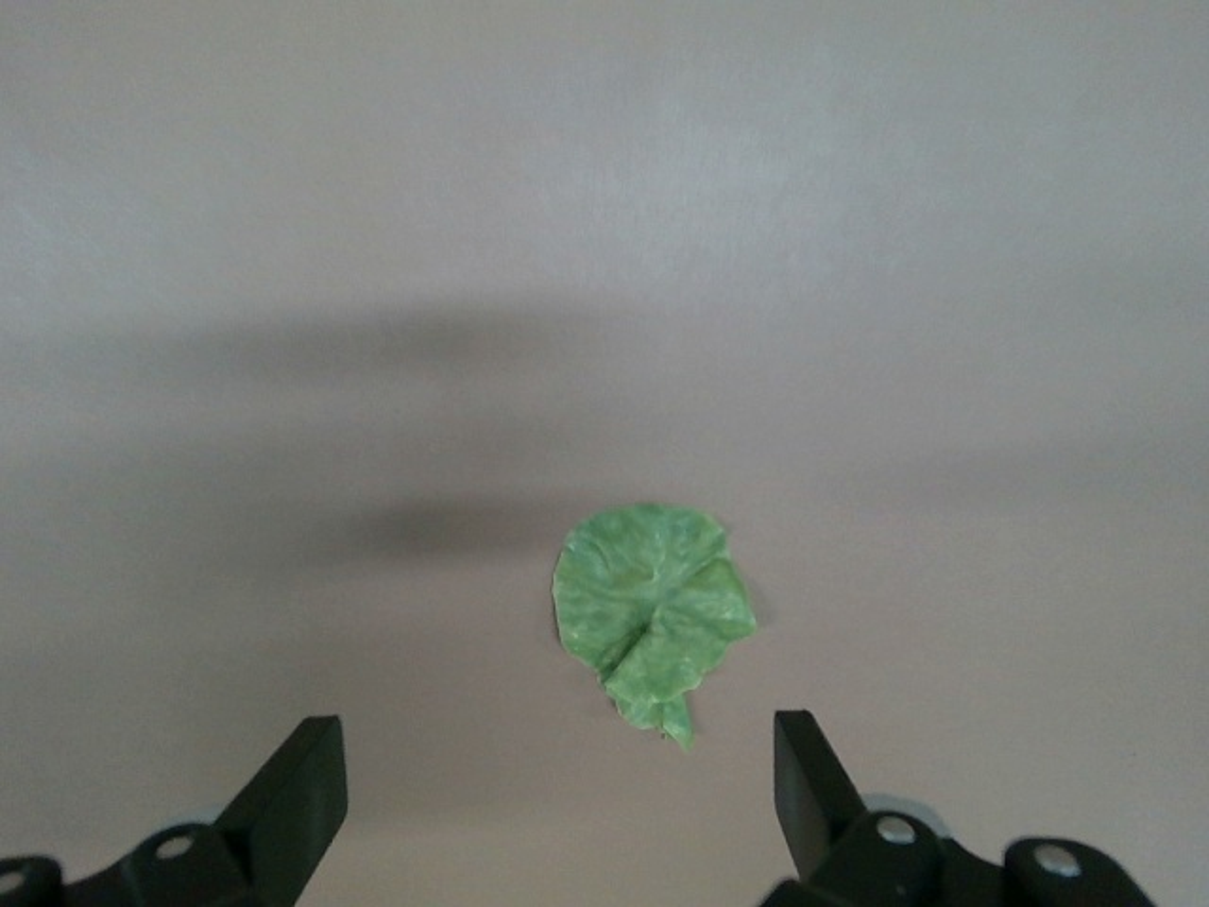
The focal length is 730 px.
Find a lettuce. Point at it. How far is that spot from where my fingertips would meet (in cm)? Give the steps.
Where the fingertips would meet: pixel (560, 722), depth ≈ 16.4 cm
Lettuce: pixel (650, 616), depth ≈ 39.5 cm
Ahead = object depth − fingertip depth = 39.5 − 16.4 = 23.1 cm
Right of the fingertips ≈ 3.3 cm
Down from the fingertips ≈ 2.7 cm
Straight-line distance = √(ahead² + right² + down²) = √(23.1² + 3.3² + 2.7²) = 23.5 cm
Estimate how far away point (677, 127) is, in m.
0.34
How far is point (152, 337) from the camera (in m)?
0.36
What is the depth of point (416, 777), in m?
0.43
